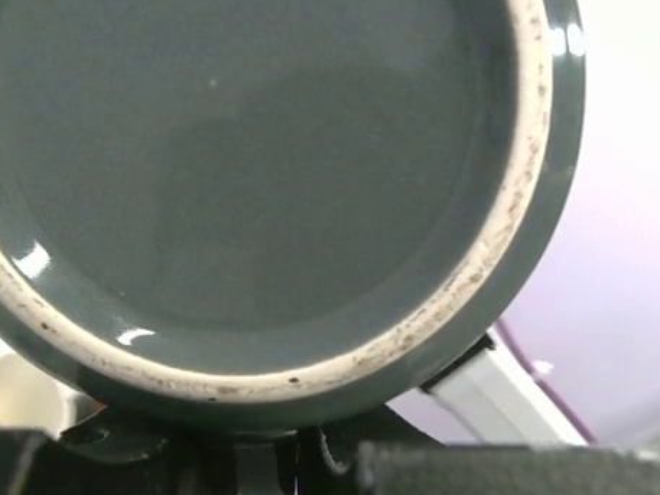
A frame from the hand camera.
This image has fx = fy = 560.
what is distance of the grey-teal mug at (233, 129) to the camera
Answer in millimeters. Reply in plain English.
The estimated depth of the grey-teal mug at (233, 129) from the camera is 74 millimeters.

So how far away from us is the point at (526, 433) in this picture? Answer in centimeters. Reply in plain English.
The camera is separated from the point at (526, 433) by 39.4 centimeters.

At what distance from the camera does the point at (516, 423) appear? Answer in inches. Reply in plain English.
The point at (516, 423) sits 15.3 inches from the camera.

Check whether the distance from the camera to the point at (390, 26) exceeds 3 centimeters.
yes

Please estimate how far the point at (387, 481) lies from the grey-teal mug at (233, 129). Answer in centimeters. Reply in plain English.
Measured point to point, the point at (387, 481) and the grey-teal mug at (233, 129) are 5.3 centimeters apart.

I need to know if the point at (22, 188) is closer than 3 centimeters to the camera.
no

